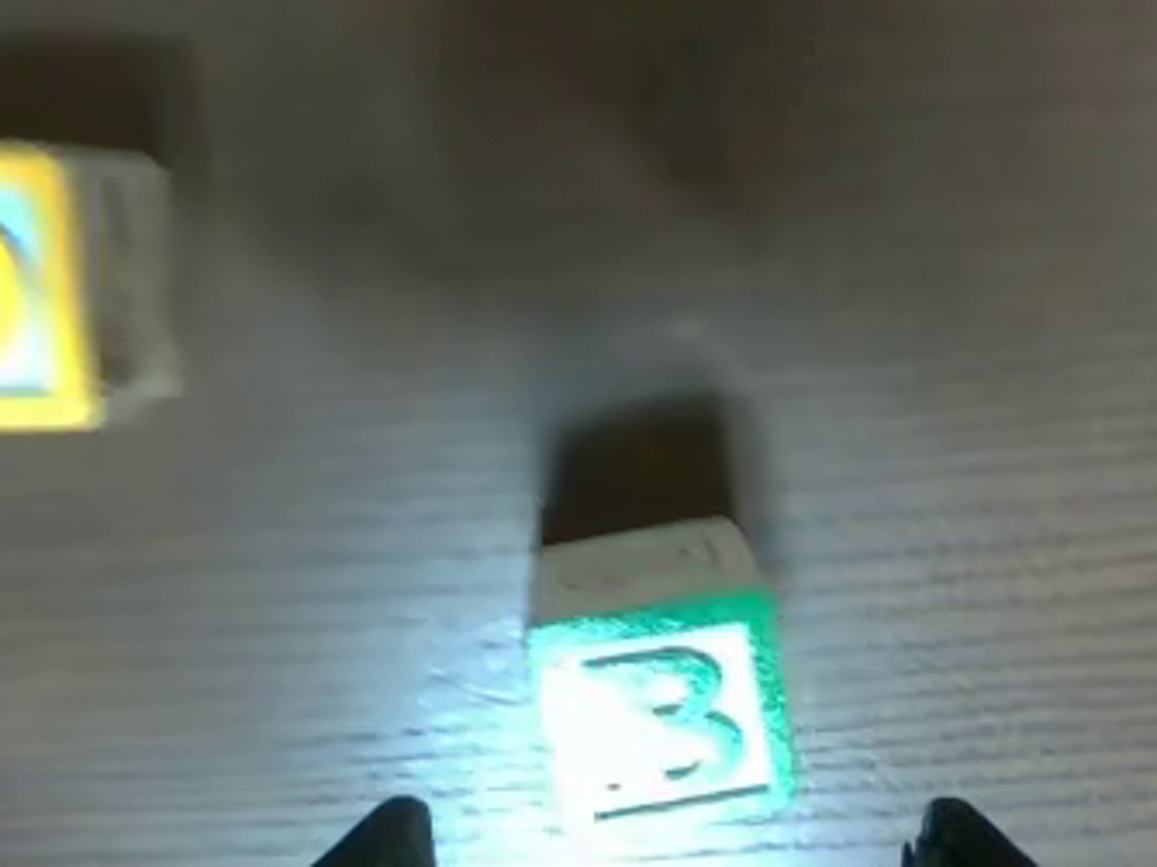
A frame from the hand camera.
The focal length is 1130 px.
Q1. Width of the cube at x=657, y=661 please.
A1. About 27 millimeters

